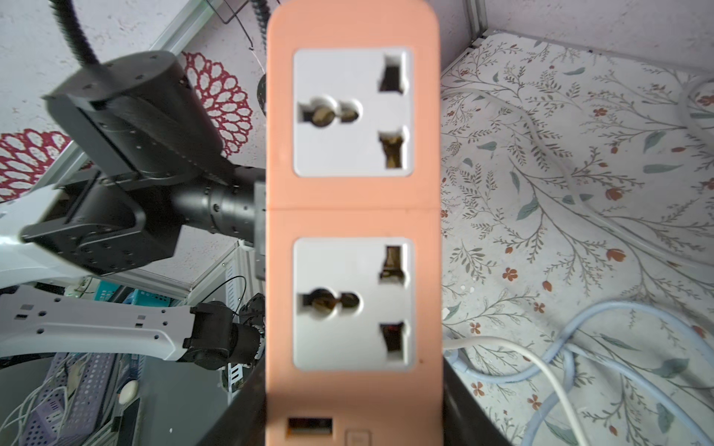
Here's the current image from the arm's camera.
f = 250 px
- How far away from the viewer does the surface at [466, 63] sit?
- ~21.7 inches.
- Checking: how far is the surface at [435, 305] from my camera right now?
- ~3.0 inches.
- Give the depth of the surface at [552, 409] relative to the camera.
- ~10.0 inches.
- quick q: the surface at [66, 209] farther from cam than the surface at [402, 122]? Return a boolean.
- True
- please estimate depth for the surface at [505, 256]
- ~13.4 inches.
